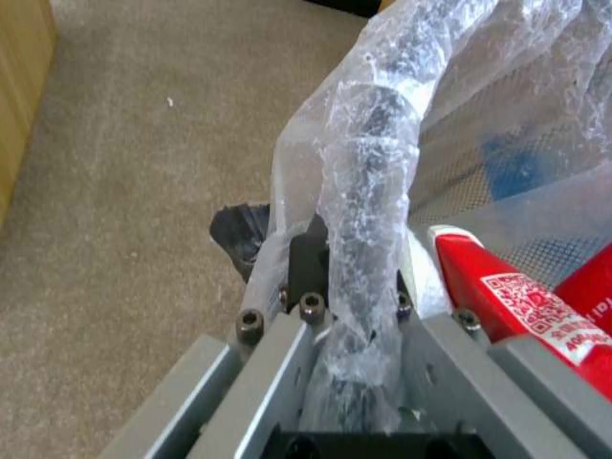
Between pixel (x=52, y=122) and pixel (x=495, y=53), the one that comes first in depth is pixel (x=495, y=53).
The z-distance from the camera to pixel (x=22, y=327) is 14 inches.
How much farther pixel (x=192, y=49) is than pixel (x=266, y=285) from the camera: 21 inches.
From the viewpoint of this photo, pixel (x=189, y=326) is 16 inches away.
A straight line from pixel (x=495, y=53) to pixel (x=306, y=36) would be 30 inches long.
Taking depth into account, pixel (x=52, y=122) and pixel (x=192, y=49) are 12 inches apart.
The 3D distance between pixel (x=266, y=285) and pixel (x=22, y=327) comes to 15 inches.
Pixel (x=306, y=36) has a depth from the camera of 33 inches.
